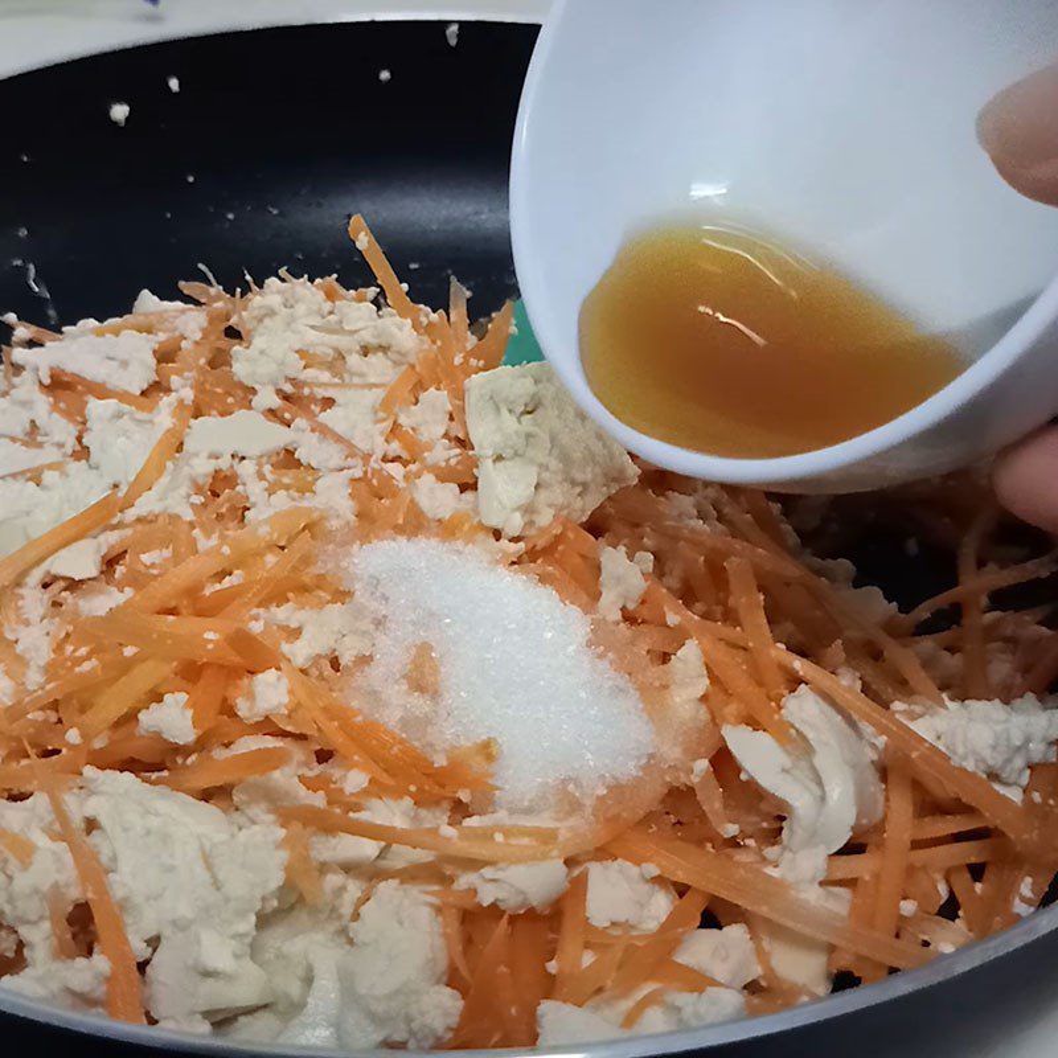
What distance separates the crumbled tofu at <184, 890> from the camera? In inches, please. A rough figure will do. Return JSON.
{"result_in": 11}
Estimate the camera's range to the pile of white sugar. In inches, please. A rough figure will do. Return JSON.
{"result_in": 12}
